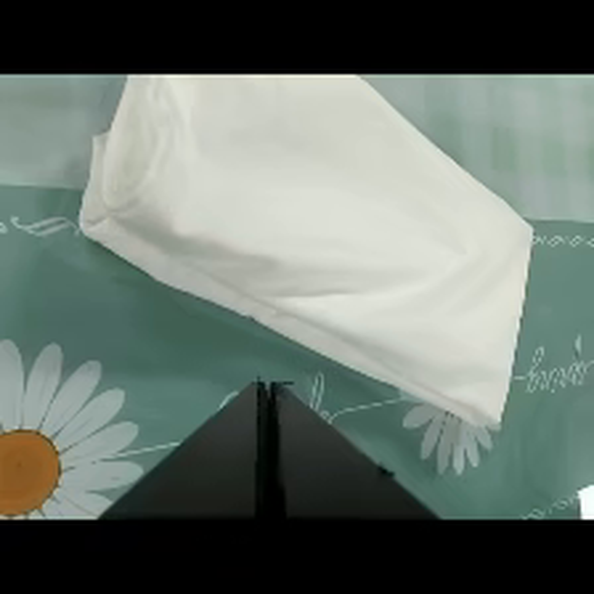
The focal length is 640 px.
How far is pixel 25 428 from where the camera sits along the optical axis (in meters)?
0.295

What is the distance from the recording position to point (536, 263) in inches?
21.68

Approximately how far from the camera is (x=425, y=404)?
1.487 ft

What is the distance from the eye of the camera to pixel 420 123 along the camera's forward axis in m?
0.475

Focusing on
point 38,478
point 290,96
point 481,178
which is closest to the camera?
point 38,478

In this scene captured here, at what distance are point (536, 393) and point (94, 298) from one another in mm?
384

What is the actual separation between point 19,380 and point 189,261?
0.106 m

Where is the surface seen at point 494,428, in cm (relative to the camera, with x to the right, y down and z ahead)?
(16.9, 9.4, 49.3)

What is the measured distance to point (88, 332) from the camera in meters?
0.317

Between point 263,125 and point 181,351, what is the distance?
0.459 ft

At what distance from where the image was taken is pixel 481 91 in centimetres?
52.5

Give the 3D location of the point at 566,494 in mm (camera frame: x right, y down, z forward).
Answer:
(248, 161, 546)

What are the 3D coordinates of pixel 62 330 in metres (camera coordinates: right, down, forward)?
(-0.104, 0.011, 0.309)

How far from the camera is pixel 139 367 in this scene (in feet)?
1.086

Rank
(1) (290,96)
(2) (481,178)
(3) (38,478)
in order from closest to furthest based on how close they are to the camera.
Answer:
(3) (38,478) → (1) (290,96) → (2) (481,178)

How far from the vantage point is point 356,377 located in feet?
1.372

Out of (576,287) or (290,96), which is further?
(576,287)

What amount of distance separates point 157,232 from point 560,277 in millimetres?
396

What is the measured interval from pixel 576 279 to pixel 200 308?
1.292 ft

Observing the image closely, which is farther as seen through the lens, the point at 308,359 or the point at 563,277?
the point at 563,277

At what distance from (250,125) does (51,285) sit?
14.5cm

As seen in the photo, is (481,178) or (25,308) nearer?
(25,308)

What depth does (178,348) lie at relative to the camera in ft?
1.133
